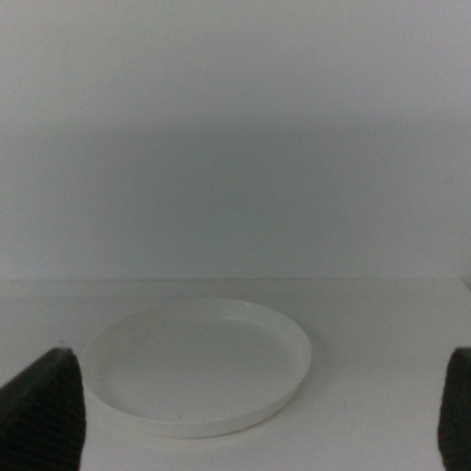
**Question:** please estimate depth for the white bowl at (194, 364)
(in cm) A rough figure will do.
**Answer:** 50 centimeters

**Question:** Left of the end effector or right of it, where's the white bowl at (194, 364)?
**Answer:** left

